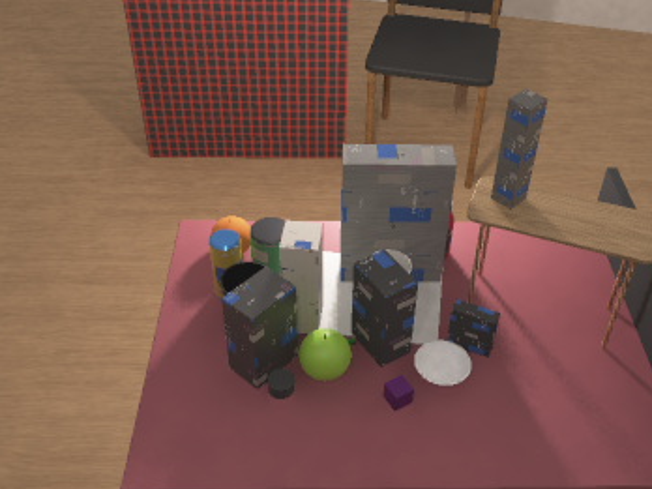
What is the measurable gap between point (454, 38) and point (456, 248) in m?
1.458

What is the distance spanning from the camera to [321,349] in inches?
48.93

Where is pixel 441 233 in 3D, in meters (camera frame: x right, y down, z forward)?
(0.203, -0.020, 1.369)

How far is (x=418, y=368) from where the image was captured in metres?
1.289

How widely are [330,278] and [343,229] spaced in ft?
0.432

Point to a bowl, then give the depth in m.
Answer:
[443, 362], 1.313 m

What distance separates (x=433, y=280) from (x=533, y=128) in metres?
0.384

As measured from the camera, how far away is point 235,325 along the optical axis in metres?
1.211

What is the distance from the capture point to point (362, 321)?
130.2 cm

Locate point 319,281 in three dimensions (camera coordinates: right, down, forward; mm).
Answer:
(-10, 61, 1290)

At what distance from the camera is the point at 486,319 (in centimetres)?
127.4

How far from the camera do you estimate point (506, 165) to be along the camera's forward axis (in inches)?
48.28

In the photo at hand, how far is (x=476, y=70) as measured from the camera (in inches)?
102.19

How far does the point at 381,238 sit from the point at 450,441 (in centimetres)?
36.8

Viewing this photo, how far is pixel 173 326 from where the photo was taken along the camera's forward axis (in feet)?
4.512

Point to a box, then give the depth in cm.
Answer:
[518,147], 119.0 cm
